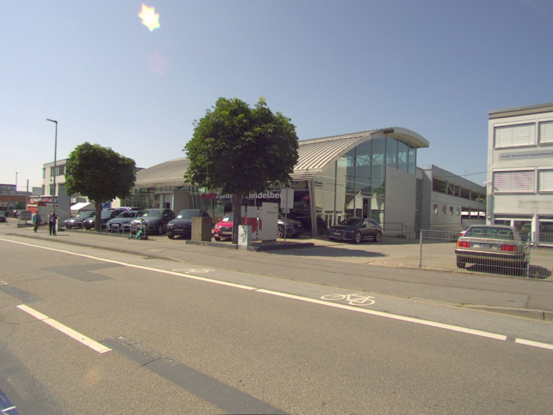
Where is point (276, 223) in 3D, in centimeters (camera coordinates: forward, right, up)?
(1554, -1, -69)

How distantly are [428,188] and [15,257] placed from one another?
137ft

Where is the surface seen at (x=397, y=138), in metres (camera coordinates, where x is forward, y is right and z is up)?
(36.58, 12.44, 6.92)

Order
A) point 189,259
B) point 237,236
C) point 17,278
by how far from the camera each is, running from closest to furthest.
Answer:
1. point 17,278
2. point 189,259
3. point 237,236

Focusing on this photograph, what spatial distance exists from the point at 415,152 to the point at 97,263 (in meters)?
35.7

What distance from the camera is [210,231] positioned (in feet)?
56.1

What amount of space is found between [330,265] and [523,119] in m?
20.8

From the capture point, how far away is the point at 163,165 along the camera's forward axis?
4036 cm

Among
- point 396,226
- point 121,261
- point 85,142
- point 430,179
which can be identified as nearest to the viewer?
point 121,261

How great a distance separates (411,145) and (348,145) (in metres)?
18.4

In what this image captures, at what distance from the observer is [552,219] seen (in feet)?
75.3

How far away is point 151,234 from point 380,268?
1627cm

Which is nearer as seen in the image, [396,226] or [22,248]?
[22,248]

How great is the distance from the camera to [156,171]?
3745 centimetres

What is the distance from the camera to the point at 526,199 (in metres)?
23.7

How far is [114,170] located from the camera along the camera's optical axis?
23889 millimetres

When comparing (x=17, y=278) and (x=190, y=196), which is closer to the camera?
(x=17, y=278)

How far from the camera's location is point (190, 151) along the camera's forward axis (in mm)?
15633

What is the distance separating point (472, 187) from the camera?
61.6 metres

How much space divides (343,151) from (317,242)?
687 centimetres

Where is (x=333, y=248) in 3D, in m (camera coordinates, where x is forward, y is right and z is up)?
(17.19, 2.77, -1.95)

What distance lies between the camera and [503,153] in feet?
80.3

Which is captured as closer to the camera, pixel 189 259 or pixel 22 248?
pixel 189 259
